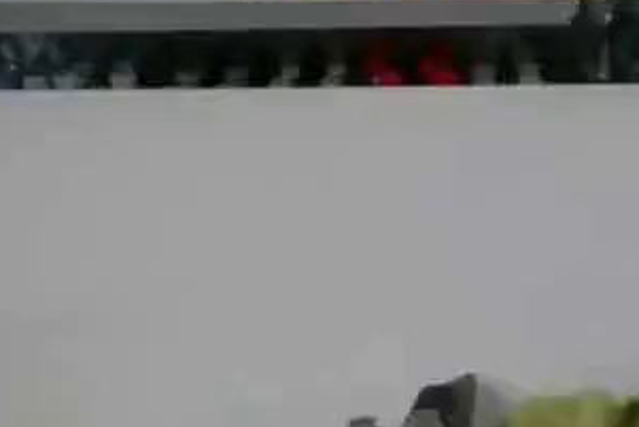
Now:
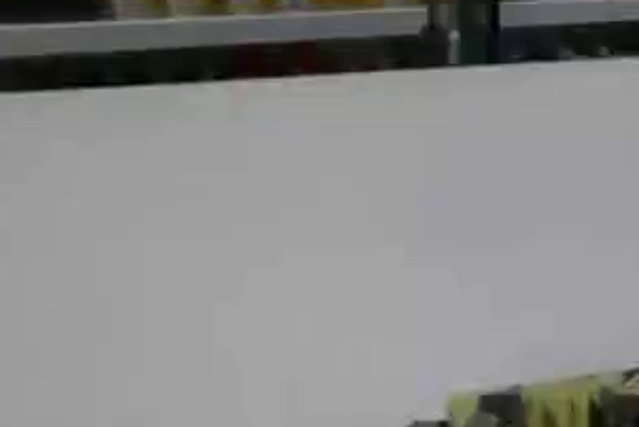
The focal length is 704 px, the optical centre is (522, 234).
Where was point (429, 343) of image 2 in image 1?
out of view
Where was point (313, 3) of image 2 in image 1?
out of view
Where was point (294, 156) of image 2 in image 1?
[417, 211]
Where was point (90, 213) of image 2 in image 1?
[145, 287]
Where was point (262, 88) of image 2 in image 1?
[386, 102]
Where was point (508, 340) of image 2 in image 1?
out of view
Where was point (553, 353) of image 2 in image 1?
out of view
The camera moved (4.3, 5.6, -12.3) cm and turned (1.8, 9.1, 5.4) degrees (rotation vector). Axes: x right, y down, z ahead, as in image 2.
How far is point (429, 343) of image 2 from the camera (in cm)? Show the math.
Same point in image 1: out of view, so can't triangulate
Estimated depth ≈ 29.3 cm
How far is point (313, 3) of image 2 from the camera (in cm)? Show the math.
Same point in image 1: out of view, so can't triangulate
Estimated depth ≈ 102.2 cm
